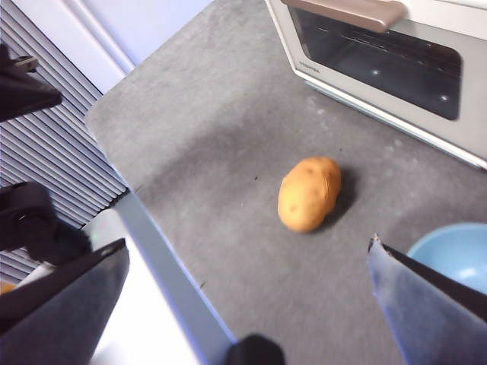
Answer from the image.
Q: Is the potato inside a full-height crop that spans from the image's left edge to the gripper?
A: no
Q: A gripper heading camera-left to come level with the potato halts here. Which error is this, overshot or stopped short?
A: overshot
